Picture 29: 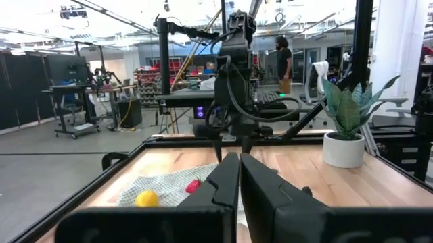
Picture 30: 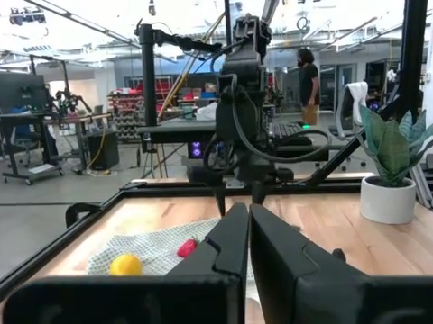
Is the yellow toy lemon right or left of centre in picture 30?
left
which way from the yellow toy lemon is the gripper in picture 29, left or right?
right
